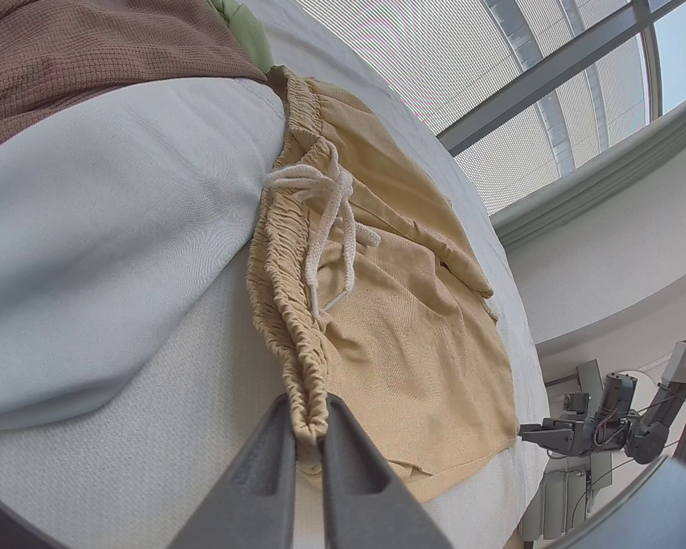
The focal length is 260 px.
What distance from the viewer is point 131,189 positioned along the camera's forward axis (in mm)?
68

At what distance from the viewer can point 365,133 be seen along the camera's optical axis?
0.635 ft

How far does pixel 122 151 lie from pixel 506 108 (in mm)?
1643

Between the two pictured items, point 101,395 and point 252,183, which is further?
point 252,183

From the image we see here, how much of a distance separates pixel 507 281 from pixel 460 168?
0.779 metres

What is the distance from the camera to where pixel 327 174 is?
0.149m

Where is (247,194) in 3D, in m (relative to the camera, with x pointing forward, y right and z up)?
(0.126, -0.050, 0.043)

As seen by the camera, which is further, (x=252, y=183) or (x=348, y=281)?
(x=348, y=281)

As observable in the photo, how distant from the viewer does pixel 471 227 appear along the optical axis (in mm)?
683

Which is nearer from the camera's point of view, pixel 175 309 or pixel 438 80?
pixel 175 309

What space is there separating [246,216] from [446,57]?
4.627 ft

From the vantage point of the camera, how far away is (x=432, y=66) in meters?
1.005

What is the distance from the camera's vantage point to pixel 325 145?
15.5 cm

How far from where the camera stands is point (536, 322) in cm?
168.3

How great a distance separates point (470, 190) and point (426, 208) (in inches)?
43.88

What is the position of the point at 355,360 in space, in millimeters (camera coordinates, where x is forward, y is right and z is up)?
(156, 9, -52)

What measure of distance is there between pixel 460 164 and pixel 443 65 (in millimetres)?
581

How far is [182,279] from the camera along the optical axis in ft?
0.305

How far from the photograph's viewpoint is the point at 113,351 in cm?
6.3

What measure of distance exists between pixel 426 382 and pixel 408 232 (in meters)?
0.134

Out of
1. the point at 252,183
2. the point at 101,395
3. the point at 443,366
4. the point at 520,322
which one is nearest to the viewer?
the point at 101,395

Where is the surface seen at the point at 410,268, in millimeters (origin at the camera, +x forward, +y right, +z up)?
(236, 62, 5)

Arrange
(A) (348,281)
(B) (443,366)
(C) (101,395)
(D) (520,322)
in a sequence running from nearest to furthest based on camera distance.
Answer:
1. (C) (101,395)
2. (A) (348,281)
3. (B) (443,366)
4. (D) (520,322)
